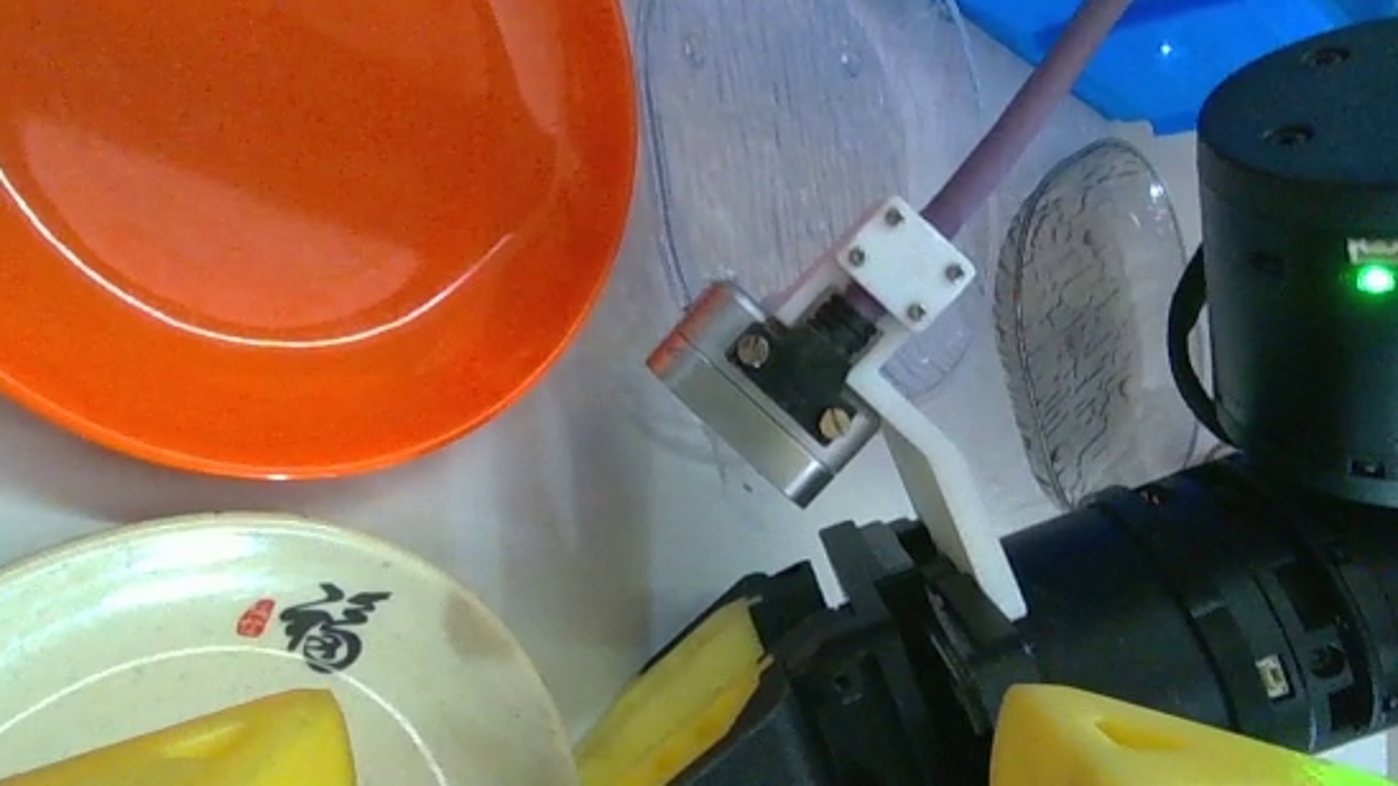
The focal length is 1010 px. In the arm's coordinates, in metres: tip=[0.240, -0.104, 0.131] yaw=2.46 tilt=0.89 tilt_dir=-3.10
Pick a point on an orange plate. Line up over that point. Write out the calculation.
Orange plate: pixel (220, 88)
Where the gripper would land: (240, 612)
Gap right in the picture ≈ -0.008 m
Gap up in the picture ≈ 0.093 m
Picture right, in the arm's axes = (cos(yaw), sin(yaw)) = (cos(2.46), sin(2.46)) = (-0.777, 0.630)
Picture up, in the arm's axes = (-sin(yaw), cos(yaw)) = (-0.630, -0.777)
Move = gap right × picture right + gap up × picture up = -0.008 × (-0.777, 0.630) + 0.093 × (-0.630, -0.777) = (-0.052, -0.077) m
New position = tip + move = (0.240, -0.104) + (-0.052, -0.077) = (0.188, -0.181) m
Distance to move = √((-0.052)² + (-0.077)²) = 0.093 m
Already lined up (within 0.02 m)? 0.093 ≥ 0.02, so no
